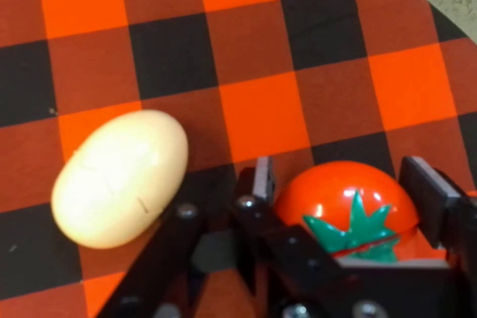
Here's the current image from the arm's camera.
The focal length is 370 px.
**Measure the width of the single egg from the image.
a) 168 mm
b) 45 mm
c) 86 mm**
b) 45 mm

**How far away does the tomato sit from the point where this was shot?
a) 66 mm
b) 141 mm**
b) 141 mm

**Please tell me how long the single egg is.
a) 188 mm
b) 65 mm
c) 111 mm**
b) 65 mm

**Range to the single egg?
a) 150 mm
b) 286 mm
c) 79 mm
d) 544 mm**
a) 150 mm

